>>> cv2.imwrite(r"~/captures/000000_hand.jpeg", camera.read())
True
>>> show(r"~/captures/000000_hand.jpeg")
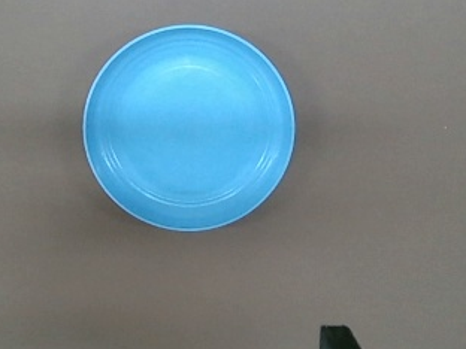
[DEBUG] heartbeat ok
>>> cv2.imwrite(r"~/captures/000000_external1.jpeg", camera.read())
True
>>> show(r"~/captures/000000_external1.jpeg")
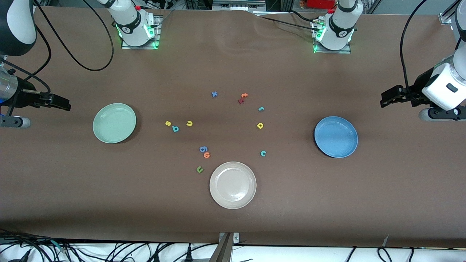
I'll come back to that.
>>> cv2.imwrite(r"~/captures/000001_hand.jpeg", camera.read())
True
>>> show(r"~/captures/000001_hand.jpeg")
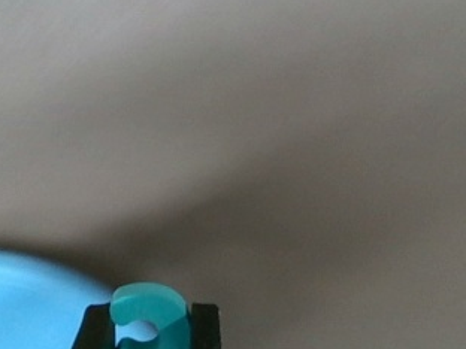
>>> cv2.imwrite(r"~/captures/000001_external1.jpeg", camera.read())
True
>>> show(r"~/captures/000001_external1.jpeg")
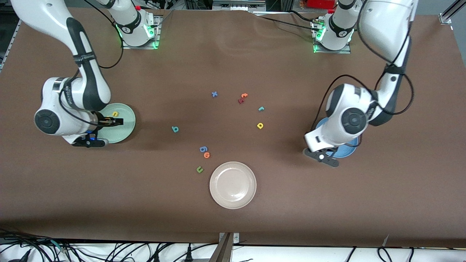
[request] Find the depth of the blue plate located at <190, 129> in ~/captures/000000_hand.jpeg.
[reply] around 559 millimetres
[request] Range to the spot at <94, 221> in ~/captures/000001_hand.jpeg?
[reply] around 259 millimetres
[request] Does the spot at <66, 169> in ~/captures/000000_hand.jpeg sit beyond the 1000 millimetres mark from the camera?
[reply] no
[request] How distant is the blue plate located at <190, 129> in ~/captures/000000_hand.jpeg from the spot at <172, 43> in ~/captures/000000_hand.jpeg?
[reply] around 85 millimetres
